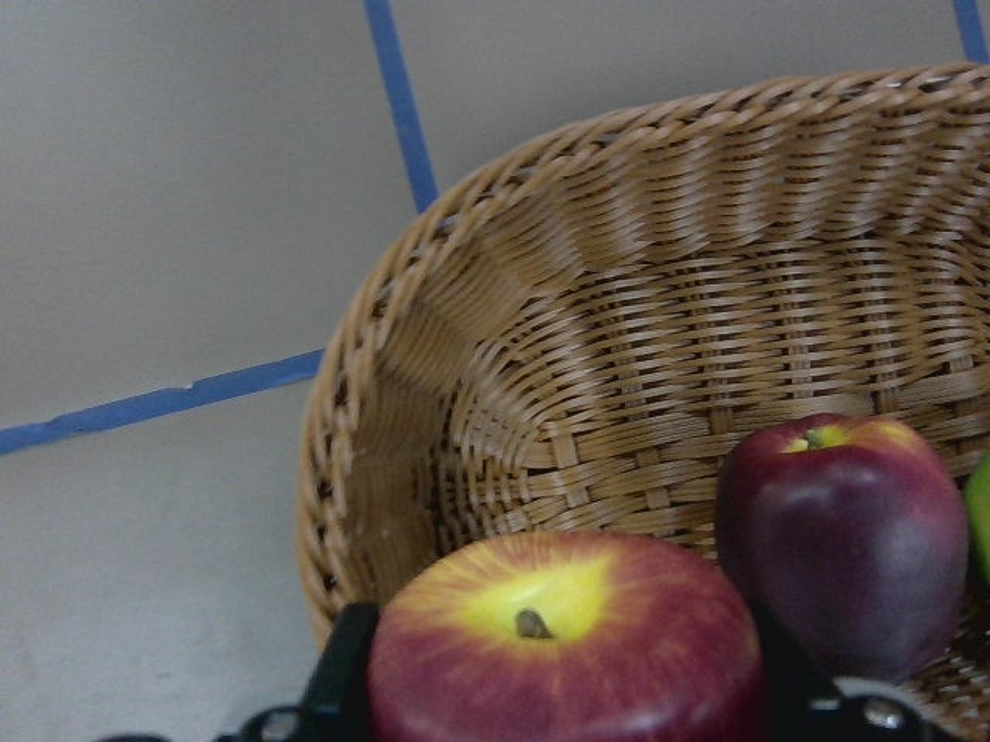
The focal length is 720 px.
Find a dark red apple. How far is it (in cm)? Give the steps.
Position in the image: (551, 634)
Endpoints: (375, 636), (757, 636)
Size in the image = 757 - 375 = 382 px
Physical size ≈ 7.1 cm
Distance from the camera = focal length · physical size / size in the image = 720 · 7.1 / 382 = 13.4 cm
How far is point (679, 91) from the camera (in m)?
0.292
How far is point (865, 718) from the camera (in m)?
0.104
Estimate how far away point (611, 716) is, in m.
0.112
